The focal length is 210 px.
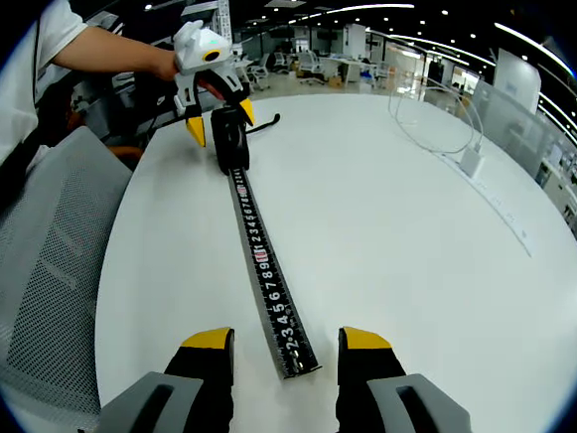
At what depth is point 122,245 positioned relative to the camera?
0.198 metres

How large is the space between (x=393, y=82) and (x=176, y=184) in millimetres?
5324

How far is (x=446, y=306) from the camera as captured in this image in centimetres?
13.9

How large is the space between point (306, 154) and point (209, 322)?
10.33 inches

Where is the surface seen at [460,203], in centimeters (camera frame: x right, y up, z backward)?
(24.9, 2.2, -23.0)

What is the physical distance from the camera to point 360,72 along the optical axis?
3.742 m

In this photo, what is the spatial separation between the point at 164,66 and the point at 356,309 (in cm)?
42.5

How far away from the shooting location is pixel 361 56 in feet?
12.837

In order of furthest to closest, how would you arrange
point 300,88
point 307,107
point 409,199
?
point 300,88 → point 307,107 → point 409,199

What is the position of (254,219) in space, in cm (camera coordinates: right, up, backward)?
(-3.5, -0.4, -21.4)

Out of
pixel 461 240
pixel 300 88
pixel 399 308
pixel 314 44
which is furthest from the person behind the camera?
pixel 314 44

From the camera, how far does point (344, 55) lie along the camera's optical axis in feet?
13.191

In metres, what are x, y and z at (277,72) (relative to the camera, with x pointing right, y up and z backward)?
(-0.261, 3.582, -4.356)

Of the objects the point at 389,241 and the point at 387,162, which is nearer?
the point at 389,241

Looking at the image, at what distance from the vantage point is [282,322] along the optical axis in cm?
13.8

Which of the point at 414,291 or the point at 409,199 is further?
the point at 409,199

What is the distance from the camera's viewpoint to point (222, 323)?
0.144m

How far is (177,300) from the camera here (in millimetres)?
155

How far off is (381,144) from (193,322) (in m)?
0.378

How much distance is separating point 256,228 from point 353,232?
96 mm

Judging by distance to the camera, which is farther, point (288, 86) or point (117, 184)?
point (288, 86)

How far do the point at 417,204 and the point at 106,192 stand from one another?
0.479m

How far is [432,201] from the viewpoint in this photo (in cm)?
23.3
